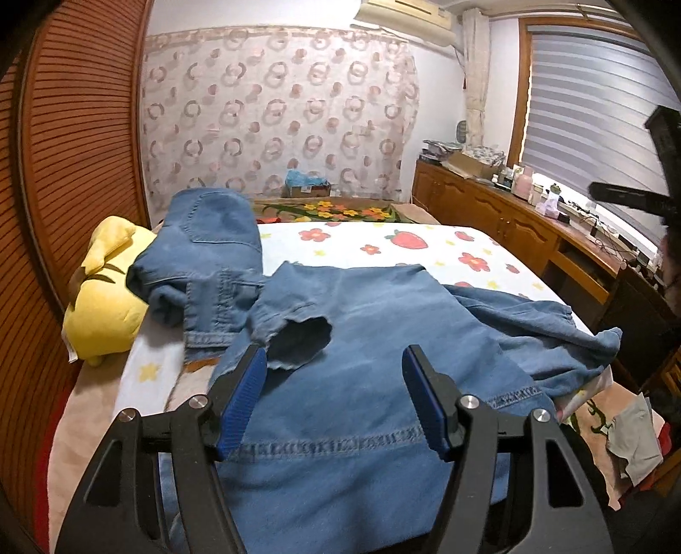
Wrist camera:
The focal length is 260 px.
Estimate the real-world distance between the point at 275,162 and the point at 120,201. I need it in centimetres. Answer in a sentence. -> A string stretched from the point at 275,162 to the point at 120,201 would measure 133.3 centimetres.
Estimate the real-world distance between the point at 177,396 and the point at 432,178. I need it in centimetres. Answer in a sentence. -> A string stretched from the point at 177,396 to the point at 432,178 would measure 225.8 centimetres.
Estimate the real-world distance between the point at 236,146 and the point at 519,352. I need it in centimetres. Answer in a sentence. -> A string stretched from the point at 236,146 to the point at 519,352 would measure 206.6 centimetres.
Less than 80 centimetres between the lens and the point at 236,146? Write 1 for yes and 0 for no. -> 0
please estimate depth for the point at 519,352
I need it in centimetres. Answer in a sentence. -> The camera depth at the point at 519,352 is 25.0 centimetres.
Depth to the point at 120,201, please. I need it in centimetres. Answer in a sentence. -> The z-distance from the camera to the point at 120,201 is 73.9 centimetres.
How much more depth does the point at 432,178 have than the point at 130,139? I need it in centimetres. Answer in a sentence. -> Relative to the camera, the point at 432,178 is deeper than the point at 130,139 by 124.0 centimetres.
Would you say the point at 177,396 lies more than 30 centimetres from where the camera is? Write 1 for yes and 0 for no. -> 0
